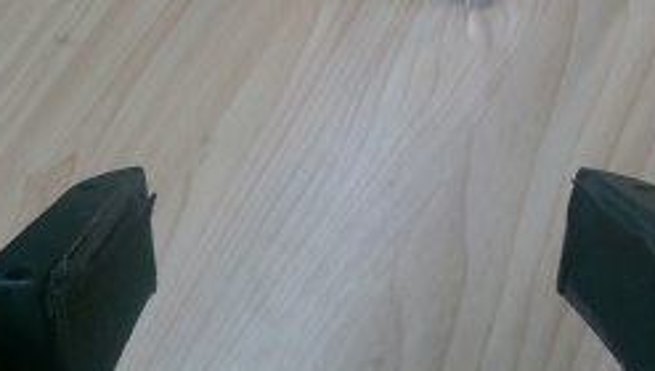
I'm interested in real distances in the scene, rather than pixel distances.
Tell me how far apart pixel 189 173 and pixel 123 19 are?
0.326ft

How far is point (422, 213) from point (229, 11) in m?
0.134

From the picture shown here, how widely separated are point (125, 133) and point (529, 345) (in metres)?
0.190

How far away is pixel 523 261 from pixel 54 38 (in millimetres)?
255

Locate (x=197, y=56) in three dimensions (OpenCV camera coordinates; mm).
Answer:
(-59, -58, 263)

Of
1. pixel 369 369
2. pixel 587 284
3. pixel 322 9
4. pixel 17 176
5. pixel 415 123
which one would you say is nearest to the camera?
pixel 587 284

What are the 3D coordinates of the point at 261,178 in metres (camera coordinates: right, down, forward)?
(-0.026, -0.002, 0.229)

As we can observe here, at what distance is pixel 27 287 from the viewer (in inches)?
2.55

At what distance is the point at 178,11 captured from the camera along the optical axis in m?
0.277

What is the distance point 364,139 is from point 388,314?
6.7 centimetres

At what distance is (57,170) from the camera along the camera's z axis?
10.51 inches

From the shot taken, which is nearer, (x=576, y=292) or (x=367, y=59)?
(x=576, y=292)

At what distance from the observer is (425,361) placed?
185mm

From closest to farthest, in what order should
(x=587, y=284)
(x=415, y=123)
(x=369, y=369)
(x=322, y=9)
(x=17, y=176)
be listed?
(x=587, y=284)
(x=369, y=369)
(x=415, y=123)
(x=322, y=9)
(x=17, y=176)

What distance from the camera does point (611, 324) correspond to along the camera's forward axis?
0.293 ft

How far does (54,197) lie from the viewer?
10.31 inches

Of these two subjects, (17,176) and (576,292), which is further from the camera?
(17,176)

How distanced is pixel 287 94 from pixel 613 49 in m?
0.122

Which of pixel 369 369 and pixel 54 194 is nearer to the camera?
pixel 369 369

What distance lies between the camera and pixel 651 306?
0.080 m

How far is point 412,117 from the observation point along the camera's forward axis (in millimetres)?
218

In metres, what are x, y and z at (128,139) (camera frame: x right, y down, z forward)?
(-0.090, -0.021, 0.259)

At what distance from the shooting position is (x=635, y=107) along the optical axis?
0.635 ft
